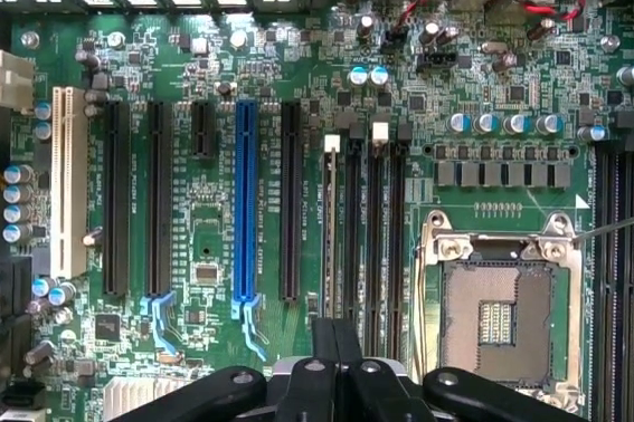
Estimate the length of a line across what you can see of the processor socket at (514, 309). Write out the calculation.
Actual size ≈ 6.4 cm
Opposite edges: (442, 308), (580, 311)
Size in pixels = √((580 - 442)² + (311 - 308)²) = 138 px
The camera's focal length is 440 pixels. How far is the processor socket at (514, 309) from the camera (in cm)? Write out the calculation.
Depth = focal length · actual size / size in pixels = 440 · 6.4 / 138 = 20.4 cm
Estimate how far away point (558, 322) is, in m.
0.202
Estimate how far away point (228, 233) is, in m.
0.208
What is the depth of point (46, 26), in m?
0.210
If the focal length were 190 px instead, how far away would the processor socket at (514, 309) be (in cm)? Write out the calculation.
Depth = focal length · actual size / size in pixels = 190 · 6.4 / 138 = 8.8 cm
